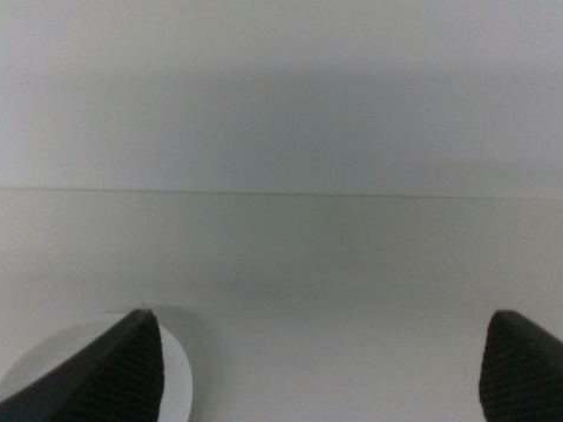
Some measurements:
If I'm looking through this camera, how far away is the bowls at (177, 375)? About 50.4 cm.
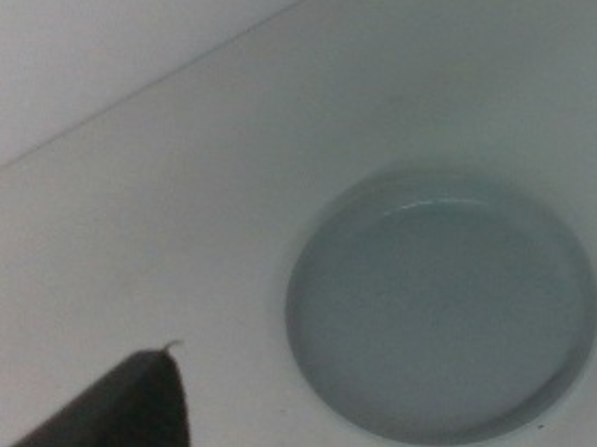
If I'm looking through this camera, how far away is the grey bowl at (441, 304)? About 59.3 cm.
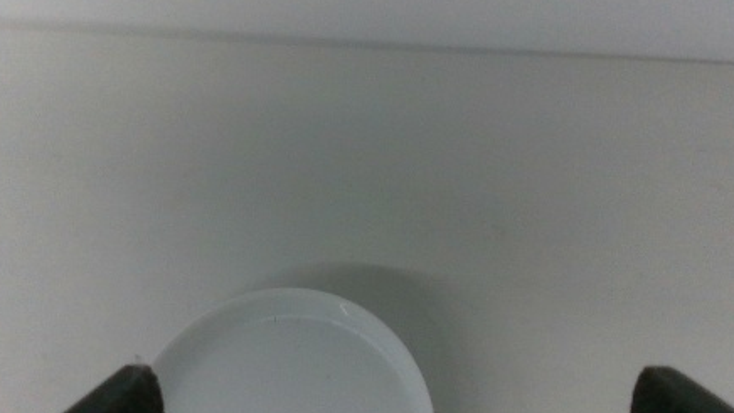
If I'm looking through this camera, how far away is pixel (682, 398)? About 10.5 cm.
